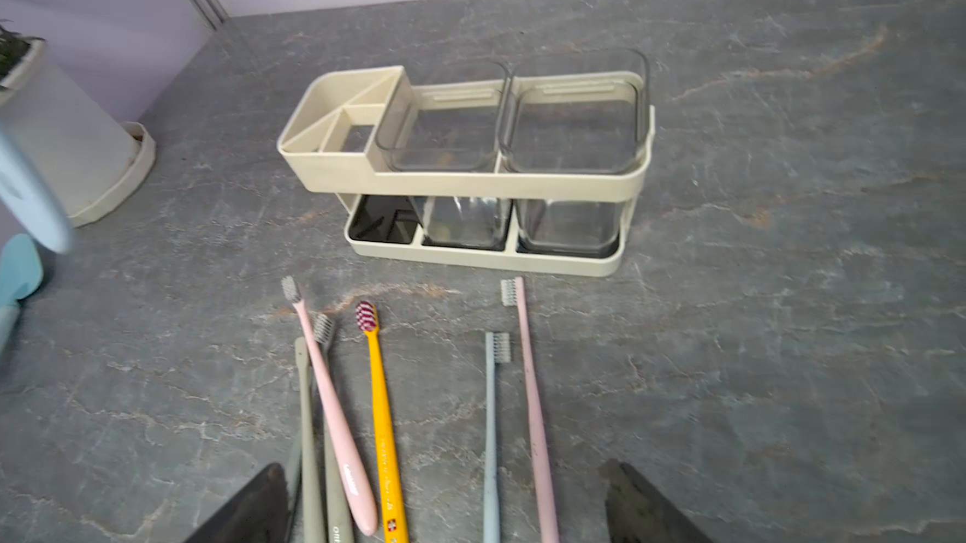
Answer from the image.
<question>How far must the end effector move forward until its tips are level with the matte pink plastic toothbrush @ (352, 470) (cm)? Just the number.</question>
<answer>10.0</answer>
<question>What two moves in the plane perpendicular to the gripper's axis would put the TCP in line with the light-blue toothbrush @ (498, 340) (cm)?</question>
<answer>right by 3.7 and down by 6.6</answer>
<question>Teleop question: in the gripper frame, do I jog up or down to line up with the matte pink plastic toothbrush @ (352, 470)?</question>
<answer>down</answer>
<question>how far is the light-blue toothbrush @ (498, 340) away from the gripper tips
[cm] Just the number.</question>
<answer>17.1</answer>
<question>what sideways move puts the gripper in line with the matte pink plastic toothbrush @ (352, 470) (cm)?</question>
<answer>left by 6.2</answer>
